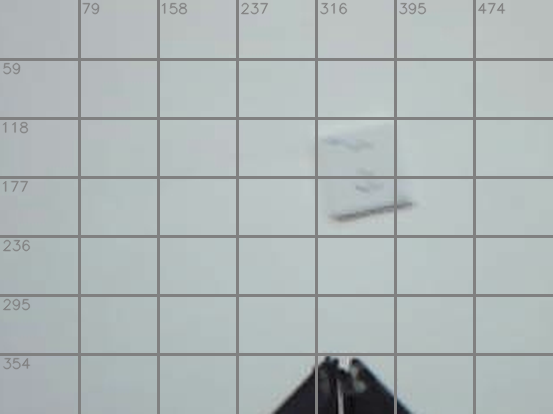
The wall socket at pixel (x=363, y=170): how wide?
9.0 centimeters.
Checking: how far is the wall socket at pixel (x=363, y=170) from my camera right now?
81.1 centimeters.
